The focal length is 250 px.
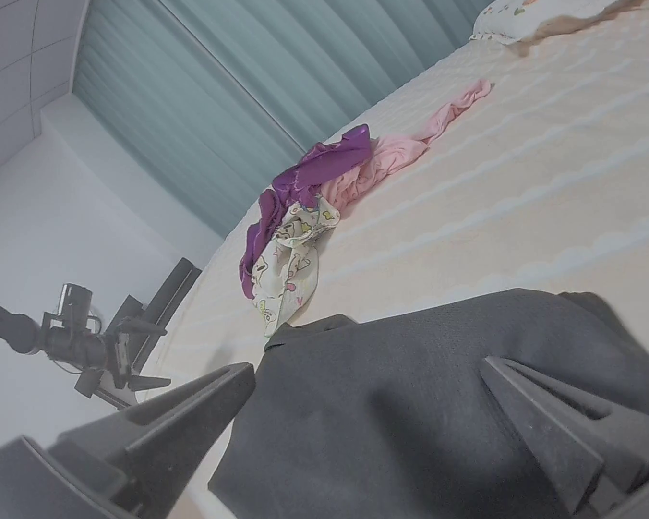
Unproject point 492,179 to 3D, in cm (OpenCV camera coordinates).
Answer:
(17.1, -8.1, 21.1)

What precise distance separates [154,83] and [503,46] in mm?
2397

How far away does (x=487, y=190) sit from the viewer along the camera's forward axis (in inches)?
8.15

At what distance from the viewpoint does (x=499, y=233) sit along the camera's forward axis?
0.561 feet

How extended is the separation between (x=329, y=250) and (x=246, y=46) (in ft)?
5.459

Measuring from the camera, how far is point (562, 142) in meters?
0.158

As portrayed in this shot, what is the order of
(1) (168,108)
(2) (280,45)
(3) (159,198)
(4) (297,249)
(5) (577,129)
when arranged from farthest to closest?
(3) (159,198), (1) (168,108), (2) (280,45), (4) (297,249), (5) (577,129)

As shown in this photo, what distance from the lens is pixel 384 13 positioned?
923 mm

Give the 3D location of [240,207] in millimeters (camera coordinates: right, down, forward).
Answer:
(-841, -504, 2400)

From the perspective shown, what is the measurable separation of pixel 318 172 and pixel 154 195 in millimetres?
2790

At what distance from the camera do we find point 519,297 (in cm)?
10.5

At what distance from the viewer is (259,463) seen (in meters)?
0.159

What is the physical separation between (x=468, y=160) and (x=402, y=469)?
1.014ft

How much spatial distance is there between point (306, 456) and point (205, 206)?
2.804 metres

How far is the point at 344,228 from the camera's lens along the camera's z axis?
389 mm

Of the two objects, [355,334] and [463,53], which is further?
[463,53]

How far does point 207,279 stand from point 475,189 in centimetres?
107.5

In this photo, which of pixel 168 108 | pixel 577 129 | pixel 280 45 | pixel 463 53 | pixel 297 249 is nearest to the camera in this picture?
pixel 577 129

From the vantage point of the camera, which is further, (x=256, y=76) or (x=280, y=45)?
(x=256, y=76)

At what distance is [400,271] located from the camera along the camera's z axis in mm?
237

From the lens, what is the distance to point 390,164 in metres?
0.388

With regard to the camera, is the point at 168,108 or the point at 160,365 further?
the point at 168,108

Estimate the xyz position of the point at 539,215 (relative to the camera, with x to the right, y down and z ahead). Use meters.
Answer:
(0.167, -0.032, 0.148)
